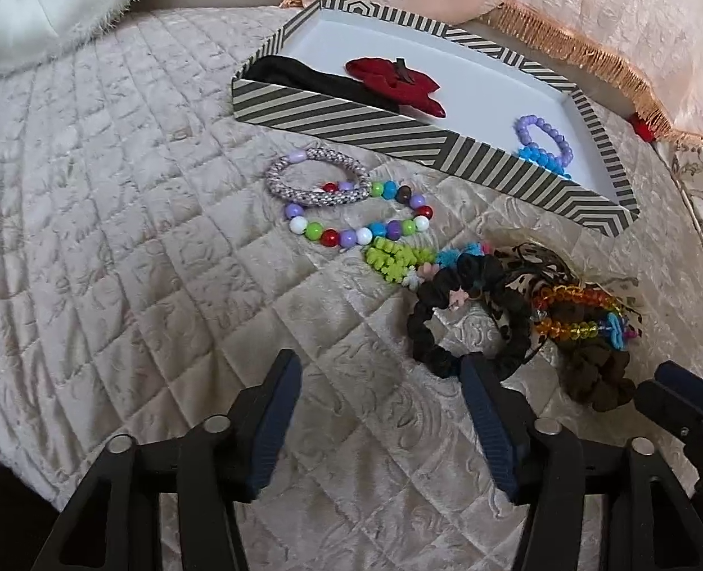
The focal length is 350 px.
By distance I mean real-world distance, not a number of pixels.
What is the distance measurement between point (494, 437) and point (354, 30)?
0.41m

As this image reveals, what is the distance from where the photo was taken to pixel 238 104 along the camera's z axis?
20.5 cm

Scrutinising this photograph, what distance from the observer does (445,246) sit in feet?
0.65

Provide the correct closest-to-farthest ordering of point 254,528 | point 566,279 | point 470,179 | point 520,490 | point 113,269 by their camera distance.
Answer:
point 520,490 < point 254,528 < point 113,269 < point 566,279 < point 470,179

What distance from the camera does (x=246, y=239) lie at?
176 millimetres

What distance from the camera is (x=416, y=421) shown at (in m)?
0.15

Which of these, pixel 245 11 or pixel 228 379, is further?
pixel 245 11

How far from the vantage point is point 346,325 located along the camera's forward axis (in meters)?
0.16

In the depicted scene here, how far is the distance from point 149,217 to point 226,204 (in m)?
0.05

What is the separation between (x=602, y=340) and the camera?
160mm

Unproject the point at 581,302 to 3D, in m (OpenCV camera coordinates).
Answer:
(0.131, 0.010, 0.168)

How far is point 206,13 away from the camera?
32.9 centimetres

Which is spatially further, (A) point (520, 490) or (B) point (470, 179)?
(B) point (470, 179)

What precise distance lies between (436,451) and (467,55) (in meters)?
0.40

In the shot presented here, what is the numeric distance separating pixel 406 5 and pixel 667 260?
1.424ft

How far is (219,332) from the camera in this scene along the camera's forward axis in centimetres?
15.1

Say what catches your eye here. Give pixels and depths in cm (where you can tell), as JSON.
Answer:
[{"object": "red bow", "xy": [396, 84], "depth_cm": 22.2}, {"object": "black band", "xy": [317, 72]}, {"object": "quilted cover", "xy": [103, 190], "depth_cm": 17.5}, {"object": "striped box", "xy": [429, 134], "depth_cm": 20.1}]

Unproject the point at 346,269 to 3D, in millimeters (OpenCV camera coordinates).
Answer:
(-3, -8, 178)
